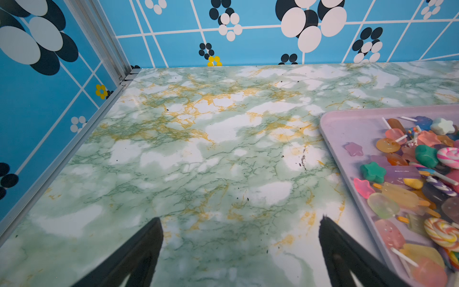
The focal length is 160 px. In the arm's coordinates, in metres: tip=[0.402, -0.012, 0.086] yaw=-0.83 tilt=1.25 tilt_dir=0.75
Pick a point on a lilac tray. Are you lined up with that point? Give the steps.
Lilac tray: at (357, 126)
Where the gripper would land if it went straight down: (238, 254)
Gap right in the image: about 0.185 m
Gap up in the image: about 0.153 m
Image right, in the arm's axes = (cos(yaw), sin(yaw)) = (cos(-0.83), sin(-0.83)) = (0.675, -0.738)
Image up, in the arm's axes = (-sin(yaw), cos(yaw)) = (0.738, 0.675)
Move = gap right * image right + gap up * image up = 0.185 * (0.675, -0.738) + 0.153 * (0.738, 0.675) = (0.238, -0.033) m
Target = tip + move = (0.402, -0.012) + (0.238, -0.033) = (0.640, -0.045) m
Length of the move = sqrt(0.238^2 + (-0.033)^2) = 0.240 m
Lined up (within 0.02 m)? 0.240 >= 0.02, so no
